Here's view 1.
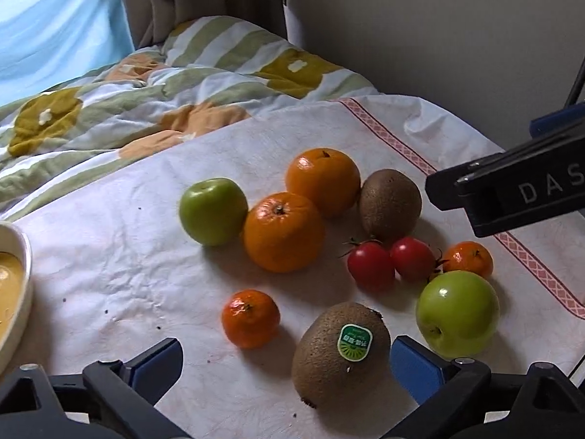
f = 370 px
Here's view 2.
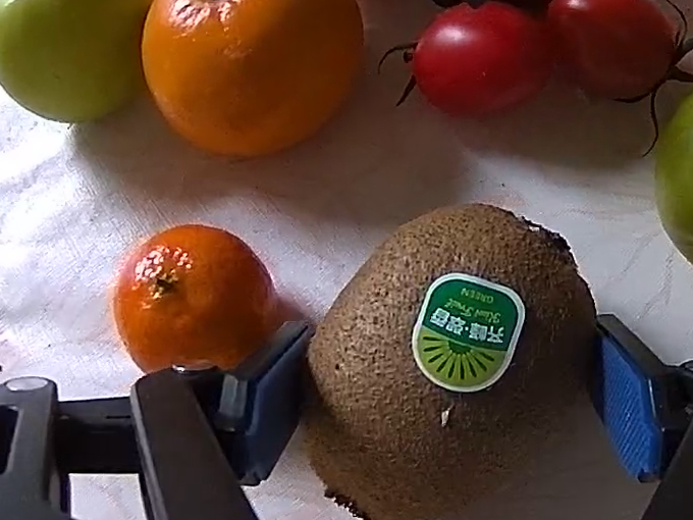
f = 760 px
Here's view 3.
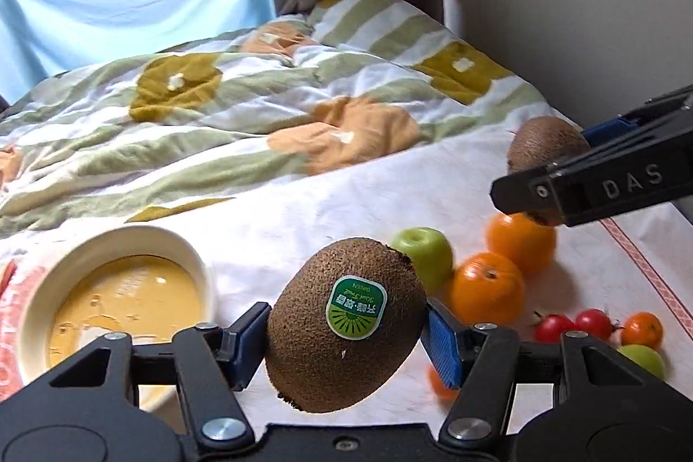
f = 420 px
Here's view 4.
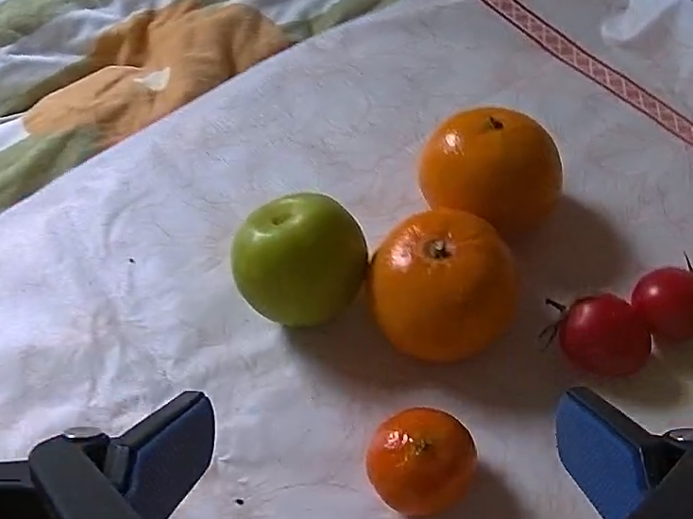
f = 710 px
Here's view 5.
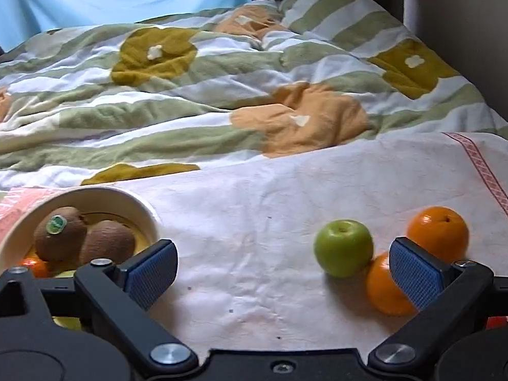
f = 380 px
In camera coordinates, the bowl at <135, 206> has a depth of 37 cm.
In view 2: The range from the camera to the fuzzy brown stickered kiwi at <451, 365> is 12 cm.
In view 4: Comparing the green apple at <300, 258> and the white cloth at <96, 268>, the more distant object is the white cloth.
